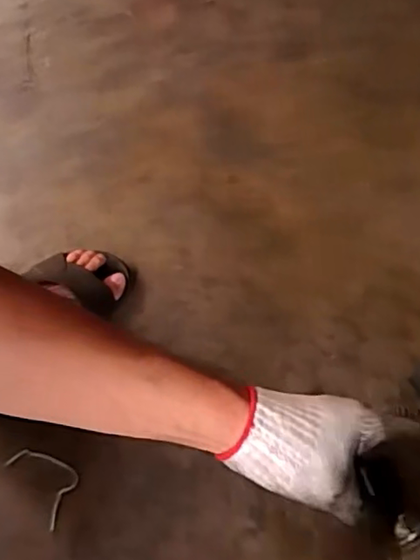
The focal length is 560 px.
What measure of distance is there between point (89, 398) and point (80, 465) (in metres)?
0.301

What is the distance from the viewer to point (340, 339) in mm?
717

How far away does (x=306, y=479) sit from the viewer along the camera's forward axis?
1.196 feet

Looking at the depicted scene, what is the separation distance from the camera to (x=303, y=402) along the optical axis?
1.284 feet

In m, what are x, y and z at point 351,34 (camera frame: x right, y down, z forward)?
(0.251, -0.435, 0.947)

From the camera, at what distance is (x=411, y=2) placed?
3.339ft

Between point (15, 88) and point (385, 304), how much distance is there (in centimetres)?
65.8

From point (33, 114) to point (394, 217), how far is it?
560mm

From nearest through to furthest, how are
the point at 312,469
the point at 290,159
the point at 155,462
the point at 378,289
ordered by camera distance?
the point at 312,469 → the point at 155,462 → the point at 378,289 → the point at 290,159

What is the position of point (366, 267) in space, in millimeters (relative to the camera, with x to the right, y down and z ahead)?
(205, -19, 752)

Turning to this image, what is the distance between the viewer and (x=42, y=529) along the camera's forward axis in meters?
0.608

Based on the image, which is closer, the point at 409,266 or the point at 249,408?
the point at 249,408

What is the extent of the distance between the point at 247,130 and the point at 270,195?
0.126 metres

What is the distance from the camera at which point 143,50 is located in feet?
2.992

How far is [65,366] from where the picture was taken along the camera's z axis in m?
0.360

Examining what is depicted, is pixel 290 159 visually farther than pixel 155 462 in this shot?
Yes

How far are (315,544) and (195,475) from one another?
13.4 centimetres

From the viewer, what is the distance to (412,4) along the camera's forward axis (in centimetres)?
101.5

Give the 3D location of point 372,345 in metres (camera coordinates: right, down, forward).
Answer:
(0.200, 0.077, 0.721)

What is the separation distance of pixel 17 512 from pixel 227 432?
0.342 metres

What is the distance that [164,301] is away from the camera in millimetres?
732

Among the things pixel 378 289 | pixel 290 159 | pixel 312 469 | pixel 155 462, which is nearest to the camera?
pixel 312 469

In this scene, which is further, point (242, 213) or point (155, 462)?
point (242, 213)
